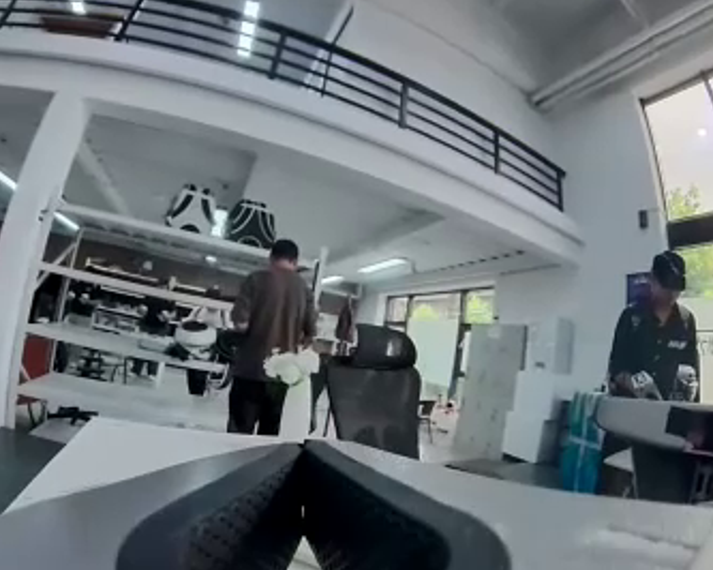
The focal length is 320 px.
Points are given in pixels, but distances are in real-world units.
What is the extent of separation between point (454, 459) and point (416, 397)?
2974 millimetres

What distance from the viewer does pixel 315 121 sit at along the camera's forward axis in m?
2.22

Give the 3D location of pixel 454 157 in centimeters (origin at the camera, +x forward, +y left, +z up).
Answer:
(275.3, -89.1, 111.5)

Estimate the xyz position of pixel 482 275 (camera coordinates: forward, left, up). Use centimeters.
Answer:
(478.4, -188.8, 13.8)

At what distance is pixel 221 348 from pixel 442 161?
230.4cm

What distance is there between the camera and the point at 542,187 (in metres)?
3.82

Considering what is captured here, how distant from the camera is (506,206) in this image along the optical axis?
3095 mm

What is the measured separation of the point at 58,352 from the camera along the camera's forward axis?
6.669 feet

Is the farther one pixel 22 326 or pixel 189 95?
pixel 189 95

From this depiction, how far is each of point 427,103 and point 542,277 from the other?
261.0 centimetres

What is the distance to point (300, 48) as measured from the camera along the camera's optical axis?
8.438ft

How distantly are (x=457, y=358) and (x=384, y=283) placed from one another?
171.0 centimetres

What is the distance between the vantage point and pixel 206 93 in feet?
6.25

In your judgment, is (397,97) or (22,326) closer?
(22,326)

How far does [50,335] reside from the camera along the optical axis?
150.9 cm

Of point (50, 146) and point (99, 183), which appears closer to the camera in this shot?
point (50, 146)

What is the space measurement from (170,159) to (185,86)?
1.30 meters

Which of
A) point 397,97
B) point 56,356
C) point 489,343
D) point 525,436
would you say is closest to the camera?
point 56,356

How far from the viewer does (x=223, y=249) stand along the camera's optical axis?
211.2 centimetres

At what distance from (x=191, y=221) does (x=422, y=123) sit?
2.41 m

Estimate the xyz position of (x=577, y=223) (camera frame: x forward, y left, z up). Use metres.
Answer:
(3.572, -2.651, 0.705)

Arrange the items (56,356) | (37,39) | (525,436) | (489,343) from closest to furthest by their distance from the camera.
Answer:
(37,39) → (56,356) → (525,436) → (489,343)

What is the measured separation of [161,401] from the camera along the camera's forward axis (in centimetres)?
205.3
